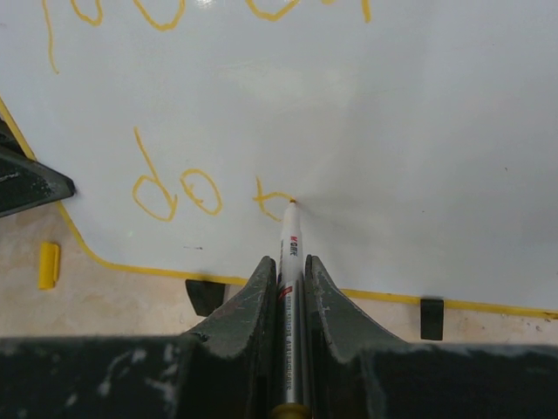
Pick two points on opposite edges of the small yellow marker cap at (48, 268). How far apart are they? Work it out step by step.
Physical size ≈ 4.0 cm
Endpoints: (47, 289), (50, 242)
Size in the image = √((50 − 47)² + (289 − 242)²) = 47 px
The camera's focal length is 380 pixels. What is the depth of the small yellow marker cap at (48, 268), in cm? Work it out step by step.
Depth = focal length × physical size ÷ size in the image = 380 × 4.0 ÷ 47 = 32.3 cm
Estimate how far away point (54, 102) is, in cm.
21.8
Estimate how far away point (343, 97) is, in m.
0.169
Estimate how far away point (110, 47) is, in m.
0.187
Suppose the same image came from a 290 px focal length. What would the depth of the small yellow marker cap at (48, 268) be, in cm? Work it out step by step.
Depth = focal length × physical size ÷ size in the image = 290 × 4.0 ÷ 47 = 24.7 cm
